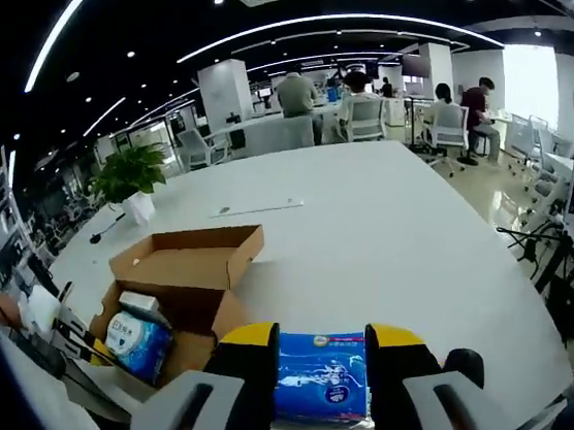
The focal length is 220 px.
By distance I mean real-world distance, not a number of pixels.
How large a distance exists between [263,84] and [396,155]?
5.850m

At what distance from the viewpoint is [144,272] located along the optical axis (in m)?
0.344

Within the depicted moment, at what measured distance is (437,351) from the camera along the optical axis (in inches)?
7.43

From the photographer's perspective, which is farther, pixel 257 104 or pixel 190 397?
pixel 257 104

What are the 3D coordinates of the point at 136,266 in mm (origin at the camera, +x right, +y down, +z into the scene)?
(-326, 102, 378)

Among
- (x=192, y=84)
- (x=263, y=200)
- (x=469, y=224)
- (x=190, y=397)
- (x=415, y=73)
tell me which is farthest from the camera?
(x=192, y=84)

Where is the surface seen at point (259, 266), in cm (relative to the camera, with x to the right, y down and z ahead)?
(-5.4, 10.0, 41.6)

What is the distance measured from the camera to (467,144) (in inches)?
74.88

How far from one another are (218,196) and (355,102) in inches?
80.49

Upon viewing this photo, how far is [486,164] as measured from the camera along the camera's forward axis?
2.182 meters

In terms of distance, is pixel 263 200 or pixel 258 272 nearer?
pixel 258 272

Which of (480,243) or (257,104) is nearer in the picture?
(480,243)

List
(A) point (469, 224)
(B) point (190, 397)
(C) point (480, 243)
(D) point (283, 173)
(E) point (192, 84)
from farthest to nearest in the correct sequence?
1. (E) point (192, 84)
2. (D) point (283, 173)
3. (A) point (469, 224)
4. (C) point (480, 243)
5. (B) point (190, 397)

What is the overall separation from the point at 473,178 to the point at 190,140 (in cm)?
358.9

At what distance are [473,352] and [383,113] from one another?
2649mm

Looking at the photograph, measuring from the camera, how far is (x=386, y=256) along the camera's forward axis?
0.361m

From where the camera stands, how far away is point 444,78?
3493mm

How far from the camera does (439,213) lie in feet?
1.390

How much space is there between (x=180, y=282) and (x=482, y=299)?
476 mm

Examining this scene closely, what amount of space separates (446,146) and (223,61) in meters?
5.112

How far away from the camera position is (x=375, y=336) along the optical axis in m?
0.083

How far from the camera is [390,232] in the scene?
41.3 centimetres

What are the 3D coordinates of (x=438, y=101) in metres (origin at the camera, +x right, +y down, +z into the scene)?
(1.735, -1.412, 1.878)
